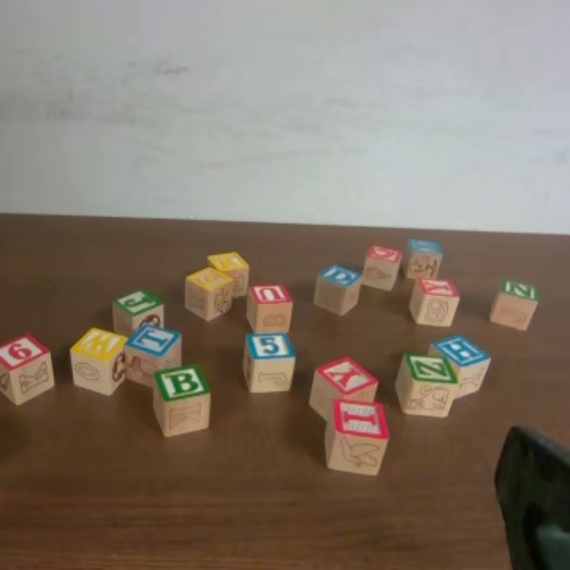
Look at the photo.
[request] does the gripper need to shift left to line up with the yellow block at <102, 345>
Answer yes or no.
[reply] yes
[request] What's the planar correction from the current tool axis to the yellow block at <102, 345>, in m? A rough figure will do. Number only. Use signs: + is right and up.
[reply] (-0.08, -0.12)
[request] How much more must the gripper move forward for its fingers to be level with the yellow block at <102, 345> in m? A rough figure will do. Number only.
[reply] 0.23
